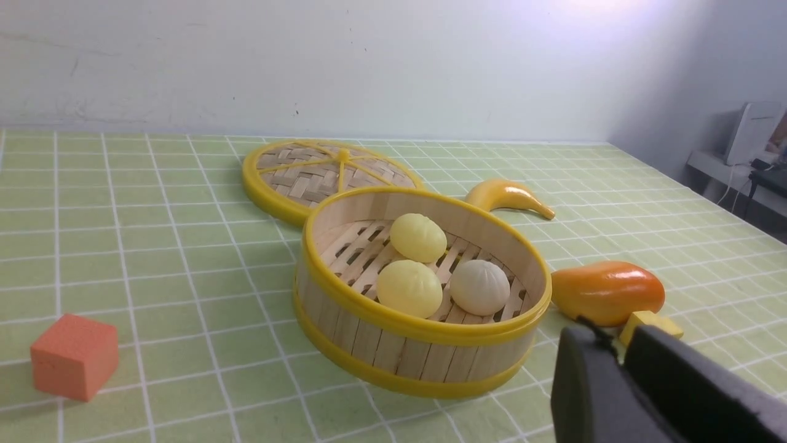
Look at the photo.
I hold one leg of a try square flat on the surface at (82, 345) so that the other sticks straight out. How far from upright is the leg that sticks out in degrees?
2°
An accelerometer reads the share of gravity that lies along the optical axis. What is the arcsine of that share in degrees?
28°
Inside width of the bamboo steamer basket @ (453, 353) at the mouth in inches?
8.5 inches
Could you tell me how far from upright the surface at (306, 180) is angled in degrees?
76°
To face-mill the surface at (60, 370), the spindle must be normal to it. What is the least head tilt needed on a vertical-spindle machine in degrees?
88°
